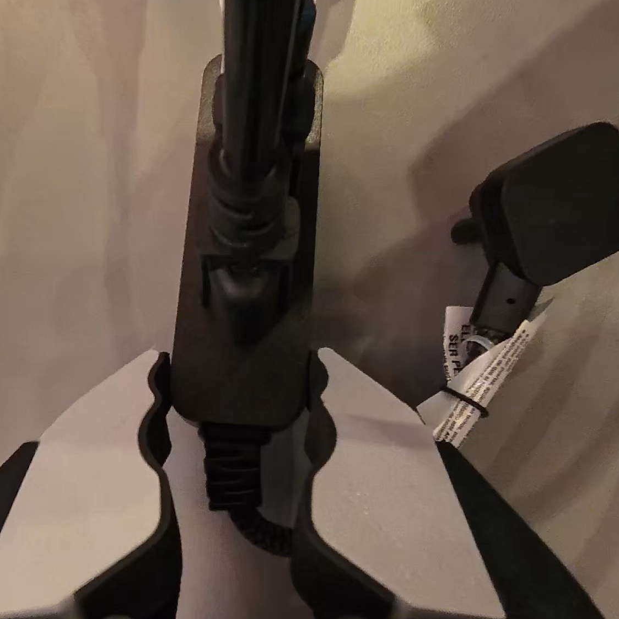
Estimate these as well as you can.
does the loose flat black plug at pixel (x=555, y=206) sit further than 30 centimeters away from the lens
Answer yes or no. No
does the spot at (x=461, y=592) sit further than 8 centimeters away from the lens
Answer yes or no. No
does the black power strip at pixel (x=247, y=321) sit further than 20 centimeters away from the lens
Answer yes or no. No
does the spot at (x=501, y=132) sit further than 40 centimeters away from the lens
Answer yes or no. No
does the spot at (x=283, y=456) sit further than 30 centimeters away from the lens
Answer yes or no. No
